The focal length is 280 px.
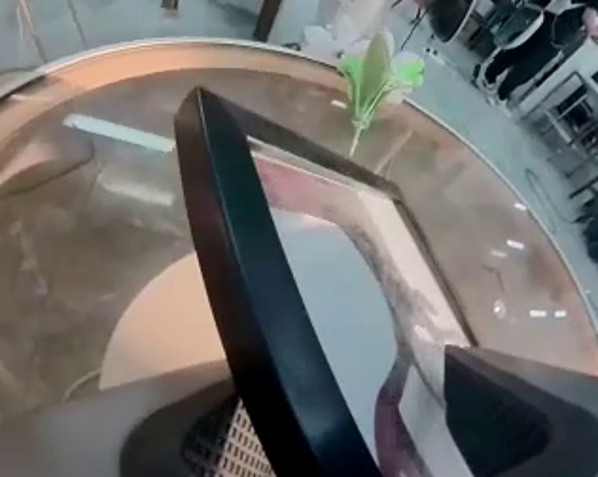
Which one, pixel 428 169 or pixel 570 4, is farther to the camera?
pixel 570 4

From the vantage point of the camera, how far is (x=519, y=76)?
161.8 centimetres

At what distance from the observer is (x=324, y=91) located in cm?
24.9

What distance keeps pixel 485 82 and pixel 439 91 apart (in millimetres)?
919

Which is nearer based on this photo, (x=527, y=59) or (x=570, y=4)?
(x=570, y=4)

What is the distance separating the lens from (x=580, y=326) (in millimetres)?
230

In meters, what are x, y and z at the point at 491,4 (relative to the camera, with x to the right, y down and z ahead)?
(2.362, -3.049, 2.399)

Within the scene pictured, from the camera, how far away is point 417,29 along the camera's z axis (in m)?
2.04

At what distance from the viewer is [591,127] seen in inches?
63.03

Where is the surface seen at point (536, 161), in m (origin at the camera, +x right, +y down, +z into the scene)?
(1.763, -0.552, 1.612)

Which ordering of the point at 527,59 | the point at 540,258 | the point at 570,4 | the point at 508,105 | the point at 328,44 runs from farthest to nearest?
the point at 508,105 > the point at 527,59 > the point at 570,4 > the point at 540,258 > the point at 328,44

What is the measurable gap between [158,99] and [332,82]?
6.06 inches

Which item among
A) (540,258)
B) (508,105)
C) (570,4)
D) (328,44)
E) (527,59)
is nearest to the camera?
(328,44)

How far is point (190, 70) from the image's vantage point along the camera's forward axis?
0.21m

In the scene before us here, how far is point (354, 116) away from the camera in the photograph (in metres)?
0.21

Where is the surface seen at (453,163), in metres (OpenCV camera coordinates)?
(0.179, -0.087, 0.293)

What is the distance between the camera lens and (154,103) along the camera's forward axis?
20.7cm

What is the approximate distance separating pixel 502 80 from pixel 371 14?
184.6cm

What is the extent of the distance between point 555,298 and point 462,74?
2405 mm

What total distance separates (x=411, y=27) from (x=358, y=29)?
1909 mm

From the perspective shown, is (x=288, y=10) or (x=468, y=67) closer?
(x=288, y=10)

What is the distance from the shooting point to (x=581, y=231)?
1398 mm

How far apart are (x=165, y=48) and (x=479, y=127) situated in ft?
5.96
